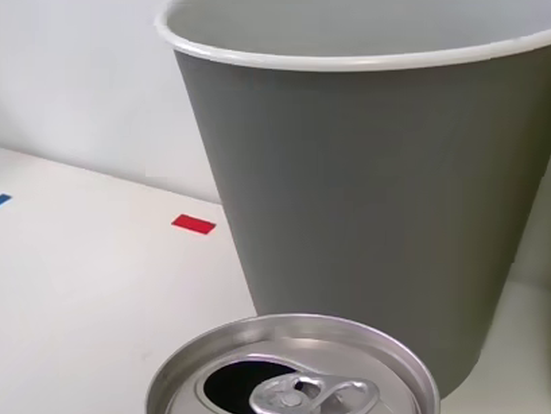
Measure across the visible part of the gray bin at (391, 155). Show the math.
Physical size ≈ 18.2 cm
Edge pixels: (169, 45), (536, 189)
Size in the image = sqrt((536 - 169)^2 + (189 - 45)^2) = 394 px
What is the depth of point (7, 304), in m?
0.449
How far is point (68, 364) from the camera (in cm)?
38.9
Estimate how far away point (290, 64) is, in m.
0.179
